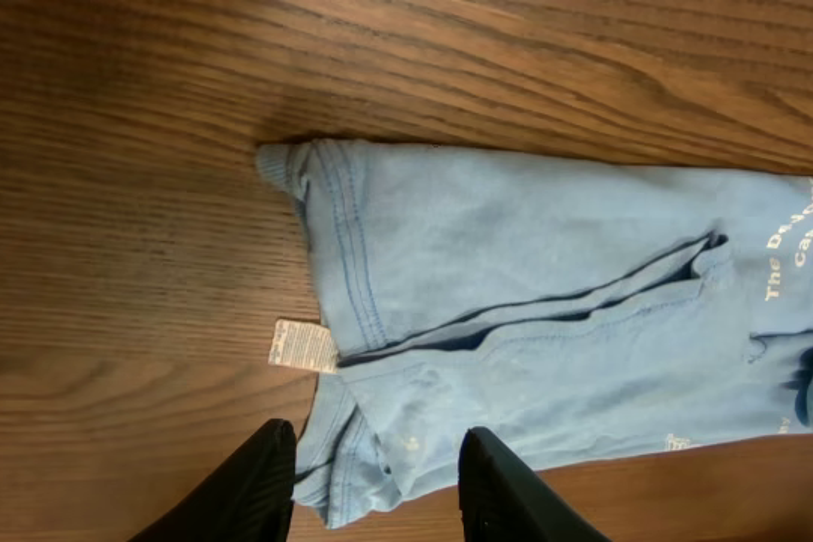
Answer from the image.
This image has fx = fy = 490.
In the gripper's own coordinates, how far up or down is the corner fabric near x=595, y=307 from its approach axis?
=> 1.7 inches down.
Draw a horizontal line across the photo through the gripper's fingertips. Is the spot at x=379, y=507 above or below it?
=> Below.
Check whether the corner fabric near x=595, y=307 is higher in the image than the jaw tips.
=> Yes.
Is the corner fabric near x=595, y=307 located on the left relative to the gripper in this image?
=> No.
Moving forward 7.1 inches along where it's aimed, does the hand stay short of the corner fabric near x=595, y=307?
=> No.
